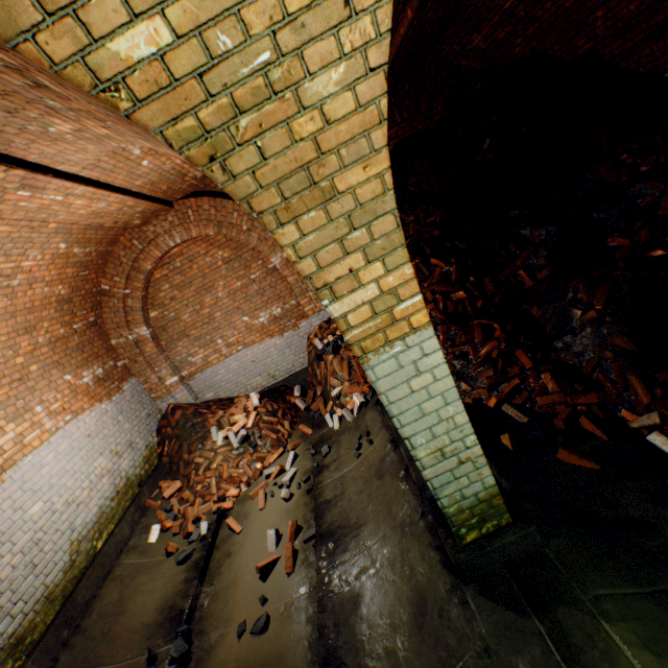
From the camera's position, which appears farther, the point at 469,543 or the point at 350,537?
the point at 350,537

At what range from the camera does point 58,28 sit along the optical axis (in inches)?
41.4

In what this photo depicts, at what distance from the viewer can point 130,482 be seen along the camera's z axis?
579 cm

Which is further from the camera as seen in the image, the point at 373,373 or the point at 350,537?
the point at 350,537

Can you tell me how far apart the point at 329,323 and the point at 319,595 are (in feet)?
14.7

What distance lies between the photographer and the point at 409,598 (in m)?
2.68

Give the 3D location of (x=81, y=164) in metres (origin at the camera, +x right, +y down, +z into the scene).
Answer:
(-2.61, -1.76, 3.46)

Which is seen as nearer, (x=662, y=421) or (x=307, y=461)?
(x=662, y=421)

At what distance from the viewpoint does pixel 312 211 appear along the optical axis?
1.62 m

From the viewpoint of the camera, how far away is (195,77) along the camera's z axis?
4.06 feet

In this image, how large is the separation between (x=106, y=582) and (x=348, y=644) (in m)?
3.60

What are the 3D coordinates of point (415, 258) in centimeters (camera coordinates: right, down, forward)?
(139, -128, 565)

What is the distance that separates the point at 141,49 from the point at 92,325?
21.6ft

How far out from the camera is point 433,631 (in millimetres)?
2361

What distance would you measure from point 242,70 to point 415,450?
2159mm

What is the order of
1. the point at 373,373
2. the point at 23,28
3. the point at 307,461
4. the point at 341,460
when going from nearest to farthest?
the point at 23,28 → the point at 373,373 → the point at 341,460 → the point at 307,461

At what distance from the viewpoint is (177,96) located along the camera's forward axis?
4.13 ft

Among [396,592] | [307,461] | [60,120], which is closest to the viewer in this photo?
[60,120]

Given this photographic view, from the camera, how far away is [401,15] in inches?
156

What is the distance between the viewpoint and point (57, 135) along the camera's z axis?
2.60 meters

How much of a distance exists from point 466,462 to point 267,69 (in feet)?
7.84

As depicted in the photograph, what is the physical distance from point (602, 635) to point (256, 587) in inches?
131

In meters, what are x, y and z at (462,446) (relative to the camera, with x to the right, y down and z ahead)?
(0.84, 0.74, 2.19)
